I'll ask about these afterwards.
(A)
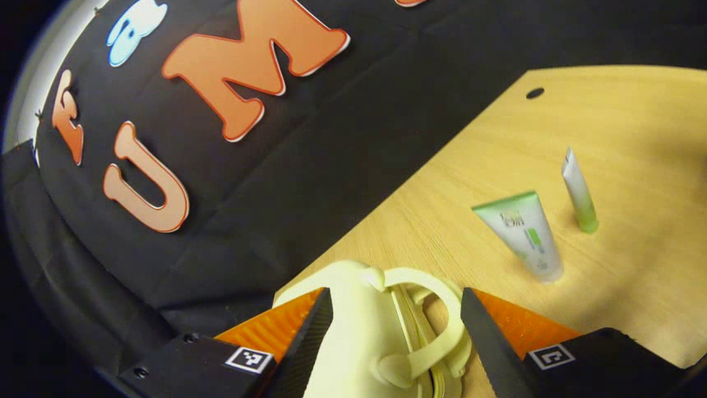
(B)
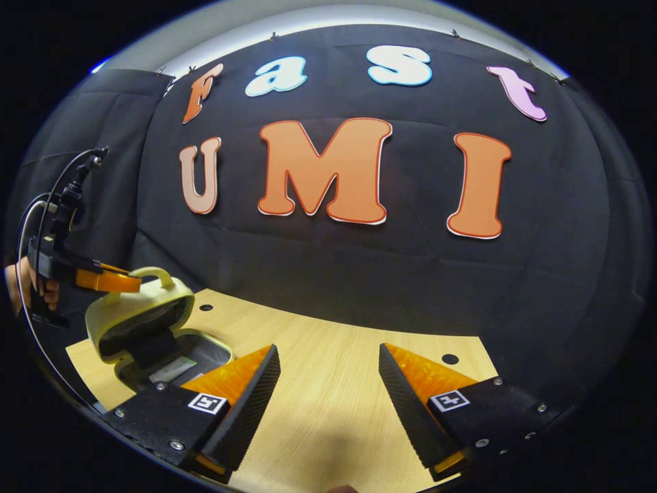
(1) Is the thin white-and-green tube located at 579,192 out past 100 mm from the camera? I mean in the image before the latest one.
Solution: Yes.
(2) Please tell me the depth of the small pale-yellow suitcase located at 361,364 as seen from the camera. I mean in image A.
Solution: 178 mm.
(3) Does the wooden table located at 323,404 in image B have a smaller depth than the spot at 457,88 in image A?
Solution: Yes.
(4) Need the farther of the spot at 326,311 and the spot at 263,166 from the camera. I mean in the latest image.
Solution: The spot at 326,311.
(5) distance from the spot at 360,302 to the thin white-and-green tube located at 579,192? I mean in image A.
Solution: 250 mm.
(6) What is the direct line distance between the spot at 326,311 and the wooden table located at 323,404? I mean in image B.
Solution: 351 mm.
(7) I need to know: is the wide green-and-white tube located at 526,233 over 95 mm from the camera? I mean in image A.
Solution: Yes.
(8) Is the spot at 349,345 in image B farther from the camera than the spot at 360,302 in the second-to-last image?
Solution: Yes.
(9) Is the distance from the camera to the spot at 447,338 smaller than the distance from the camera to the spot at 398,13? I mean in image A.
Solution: Yes.
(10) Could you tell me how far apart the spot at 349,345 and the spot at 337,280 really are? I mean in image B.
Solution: 223 mm.
